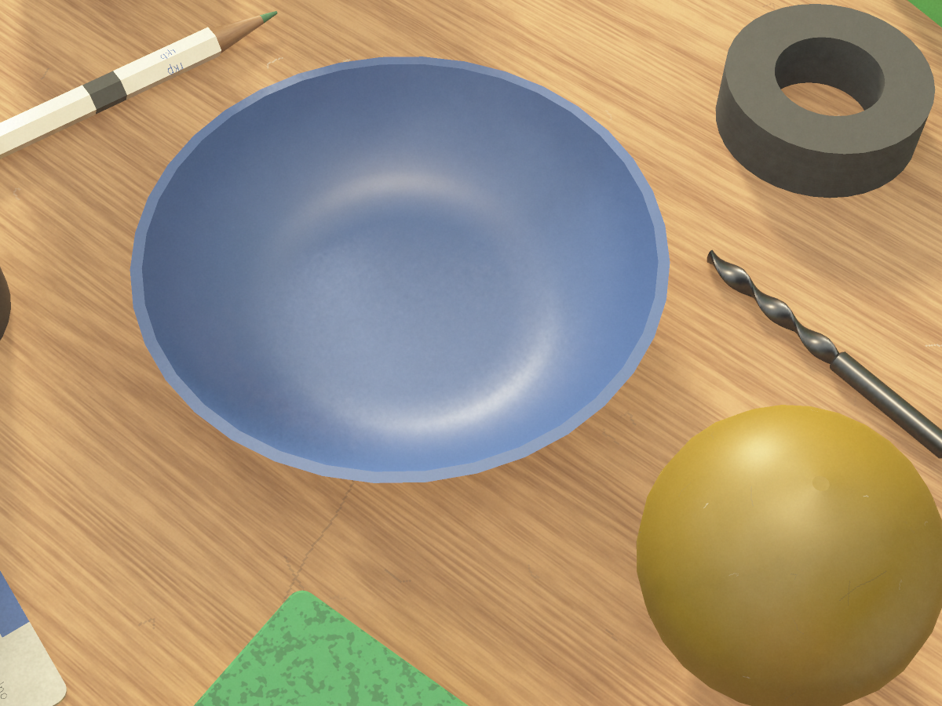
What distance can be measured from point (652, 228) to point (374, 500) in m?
0.101

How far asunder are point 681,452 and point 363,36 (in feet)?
0.661

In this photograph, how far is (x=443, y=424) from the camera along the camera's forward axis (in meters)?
0.364

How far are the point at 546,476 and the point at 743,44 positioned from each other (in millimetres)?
150

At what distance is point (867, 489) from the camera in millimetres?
286

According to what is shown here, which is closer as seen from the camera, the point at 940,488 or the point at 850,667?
the point at 850,667

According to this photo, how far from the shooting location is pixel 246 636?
1.107 feet

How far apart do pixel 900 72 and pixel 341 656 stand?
0.243 m

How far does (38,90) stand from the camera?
436mm

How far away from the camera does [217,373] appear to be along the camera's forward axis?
36.1cm

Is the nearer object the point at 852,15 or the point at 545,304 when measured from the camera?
the point at 545,304

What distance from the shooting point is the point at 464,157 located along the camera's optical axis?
0.408 meters

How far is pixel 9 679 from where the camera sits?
12.99 inches

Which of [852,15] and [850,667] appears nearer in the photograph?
[850,667]

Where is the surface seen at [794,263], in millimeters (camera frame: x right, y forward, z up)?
(91, 401, 25)

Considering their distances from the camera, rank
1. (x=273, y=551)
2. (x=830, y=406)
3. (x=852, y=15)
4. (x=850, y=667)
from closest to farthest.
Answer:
(x=850, y=667), (x=273, y=551), (x=830, y=406), (x=852, y=15)

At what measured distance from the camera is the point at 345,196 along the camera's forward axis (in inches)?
16.00

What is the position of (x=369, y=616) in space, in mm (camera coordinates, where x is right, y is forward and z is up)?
(-24, 340, -63)

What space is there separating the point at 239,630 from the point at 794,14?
24.5 cm

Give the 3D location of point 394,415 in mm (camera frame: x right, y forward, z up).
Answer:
(-20, 367, -16)

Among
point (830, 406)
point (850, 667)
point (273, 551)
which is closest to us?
point (850, 667)

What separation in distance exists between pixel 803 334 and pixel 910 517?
10.0cm

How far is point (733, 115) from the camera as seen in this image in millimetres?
414
